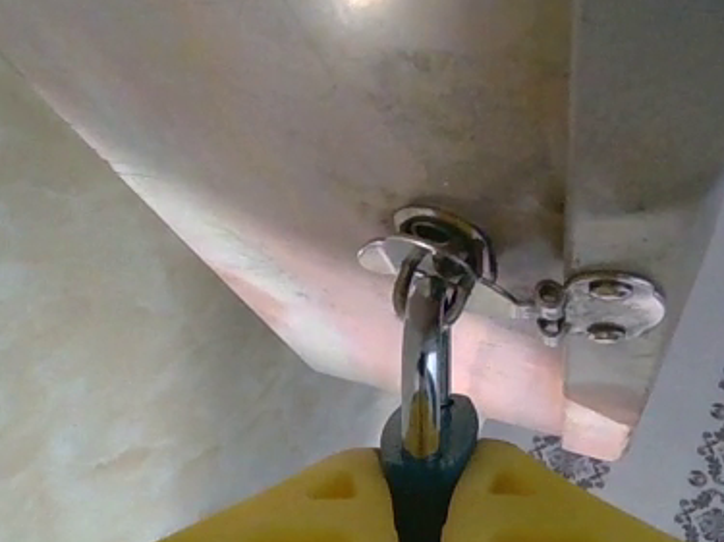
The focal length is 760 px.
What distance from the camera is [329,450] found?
0.32 m

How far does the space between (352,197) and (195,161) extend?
0.02m

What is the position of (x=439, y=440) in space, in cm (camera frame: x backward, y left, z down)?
(-8.6, -0.9, 1.9)

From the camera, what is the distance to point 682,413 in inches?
25.68

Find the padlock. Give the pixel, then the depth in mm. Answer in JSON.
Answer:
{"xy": [425, 346], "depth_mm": 84}

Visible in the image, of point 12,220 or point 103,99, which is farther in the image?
point 12,220

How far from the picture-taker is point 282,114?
77mm

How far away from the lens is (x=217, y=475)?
0.24 meters

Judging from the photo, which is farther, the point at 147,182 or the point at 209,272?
the point at 209,272

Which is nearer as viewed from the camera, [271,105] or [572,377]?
[271,105]

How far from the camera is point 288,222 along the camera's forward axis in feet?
0.35

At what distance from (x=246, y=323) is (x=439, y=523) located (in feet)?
0.49

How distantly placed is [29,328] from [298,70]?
0.338 ft

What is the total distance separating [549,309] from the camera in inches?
3.70

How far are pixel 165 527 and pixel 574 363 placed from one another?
14.7 centimetres

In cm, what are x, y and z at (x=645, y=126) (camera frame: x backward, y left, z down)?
(-5.6, -2.2, -1.1)

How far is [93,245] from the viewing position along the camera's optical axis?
155 mm

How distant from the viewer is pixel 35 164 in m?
0.14
